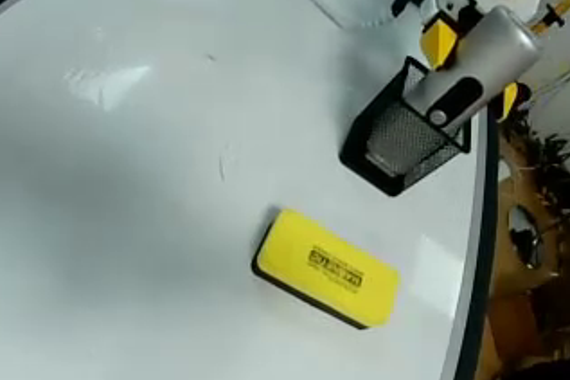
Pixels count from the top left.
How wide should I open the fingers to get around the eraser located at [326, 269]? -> Best guess: 5.2 centimeters.
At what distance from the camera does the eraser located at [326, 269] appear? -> About 27.3 centimeters.
